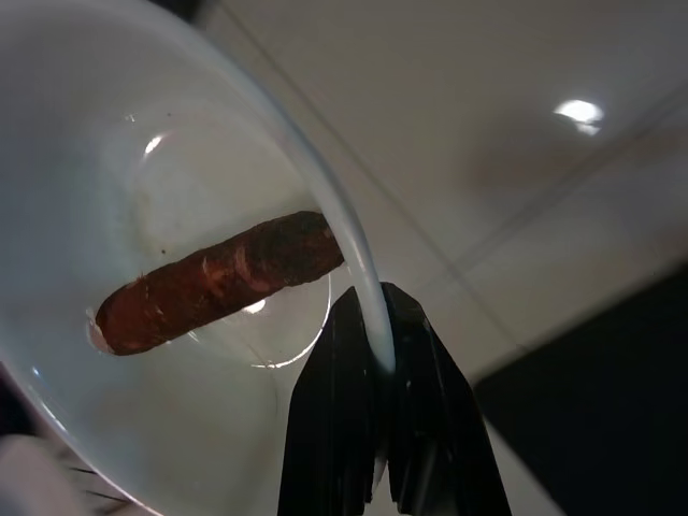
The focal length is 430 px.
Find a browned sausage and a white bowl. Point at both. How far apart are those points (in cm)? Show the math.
Browned sausage: pixel (215, 282), depth ≈ 11.9 cm
White bowl: pixel (160, 160), depth ≈ 13.6 cm
Offset across the image ≈ 4.4 cm
Depth offset = 13.6 − 11.9 = 1.7 cm
Total distance = √(offset across the image² + depth offset²) = √(4.4² + 1.7²) = 4.7 cm
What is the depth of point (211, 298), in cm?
12.3
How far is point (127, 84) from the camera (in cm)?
11.3
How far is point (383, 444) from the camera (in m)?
0.076
